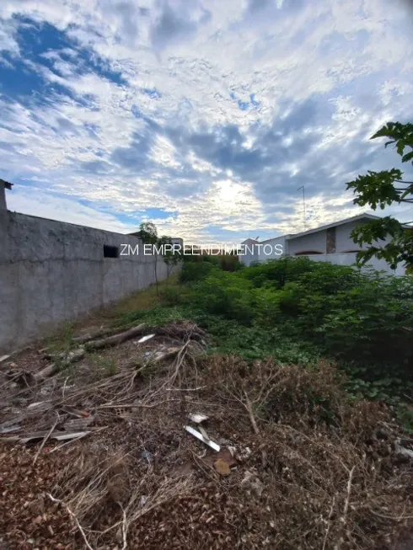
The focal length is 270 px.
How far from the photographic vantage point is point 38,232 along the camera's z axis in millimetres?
4723

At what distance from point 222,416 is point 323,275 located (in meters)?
3.80

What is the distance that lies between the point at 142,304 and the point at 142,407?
5099 mm

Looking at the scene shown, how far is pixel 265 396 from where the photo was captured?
99.8 inches

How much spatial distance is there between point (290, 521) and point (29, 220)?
5185 mm

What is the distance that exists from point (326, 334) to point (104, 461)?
302cm

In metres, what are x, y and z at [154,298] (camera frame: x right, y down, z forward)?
(-1.59, 0.73, 8.16)

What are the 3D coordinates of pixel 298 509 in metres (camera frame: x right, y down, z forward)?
(0.52, 1.34, 1.51)

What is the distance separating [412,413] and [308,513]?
1.50 m

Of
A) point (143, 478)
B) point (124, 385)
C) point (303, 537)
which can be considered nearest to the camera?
point (303, 537)

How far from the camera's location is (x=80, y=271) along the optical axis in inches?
237

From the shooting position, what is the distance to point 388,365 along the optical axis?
10.7 ft

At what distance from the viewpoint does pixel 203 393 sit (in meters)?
2.77

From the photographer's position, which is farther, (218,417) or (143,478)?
(218,417)

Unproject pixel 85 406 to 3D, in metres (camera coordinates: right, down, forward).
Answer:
(-1.19, 1.29, 2.61)

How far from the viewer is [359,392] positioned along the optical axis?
276cm

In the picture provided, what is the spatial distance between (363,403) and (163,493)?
5.93 feet

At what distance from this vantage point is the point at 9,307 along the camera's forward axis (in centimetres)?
410

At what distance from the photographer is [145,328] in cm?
472

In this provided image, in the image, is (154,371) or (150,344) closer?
(154,371)

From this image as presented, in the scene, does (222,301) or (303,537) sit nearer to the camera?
(303,537)

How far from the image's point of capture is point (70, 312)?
18.4 ft

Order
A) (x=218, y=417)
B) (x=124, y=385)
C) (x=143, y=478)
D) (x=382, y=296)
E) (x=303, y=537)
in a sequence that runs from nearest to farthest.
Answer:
(x=303, y=537), (x=143, y=478), (x=218, y=417), (x=124, y=385), (x=382, y=296)
